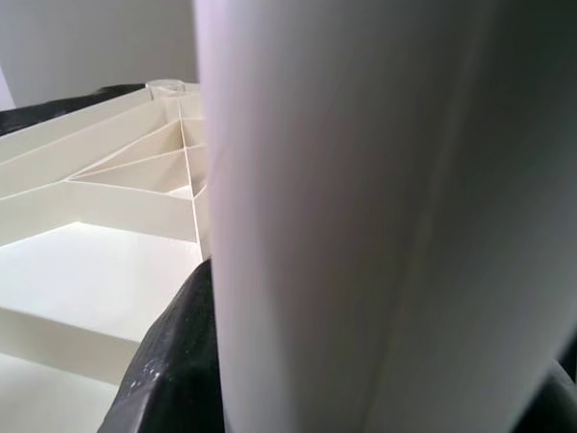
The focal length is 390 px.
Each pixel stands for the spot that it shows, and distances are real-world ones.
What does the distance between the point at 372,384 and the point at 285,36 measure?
0.160 ft

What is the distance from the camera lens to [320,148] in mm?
47

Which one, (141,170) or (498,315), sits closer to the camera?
(498,315)

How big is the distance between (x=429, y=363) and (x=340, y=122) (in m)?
0.04

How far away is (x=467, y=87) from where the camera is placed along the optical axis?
41mm

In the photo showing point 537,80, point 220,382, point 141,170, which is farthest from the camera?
point 141,170

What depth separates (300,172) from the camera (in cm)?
4.8

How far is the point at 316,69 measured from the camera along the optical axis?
45 mm

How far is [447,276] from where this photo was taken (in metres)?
0.05

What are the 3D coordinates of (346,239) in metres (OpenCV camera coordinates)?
(0.007, 0.003, 0.049)

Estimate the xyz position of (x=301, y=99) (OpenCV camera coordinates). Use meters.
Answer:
(0.002, -0.014, 0.046)

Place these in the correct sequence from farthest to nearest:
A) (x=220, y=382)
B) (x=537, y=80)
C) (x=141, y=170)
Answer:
(x=141, y=170) > (x=220, y=382) > (x=537, y=80)

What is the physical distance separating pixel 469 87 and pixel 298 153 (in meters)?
0.02

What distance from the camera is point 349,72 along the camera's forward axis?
1.71 inches

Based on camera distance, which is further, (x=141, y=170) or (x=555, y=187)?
(x=141, y=170)

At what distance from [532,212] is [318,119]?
27 mm

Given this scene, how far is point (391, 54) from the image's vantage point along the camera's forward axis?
1.66 inches

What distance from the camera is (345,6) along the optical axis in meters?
0.04

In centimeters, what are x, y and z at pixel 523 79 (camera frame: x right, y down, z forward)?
(2.5, -1.4, 4.0)

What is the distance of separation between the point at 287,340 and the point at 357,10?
0.04 metres

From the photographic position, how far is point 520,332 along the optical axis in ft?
0.17

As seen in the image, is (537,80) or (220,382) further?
(220,382)
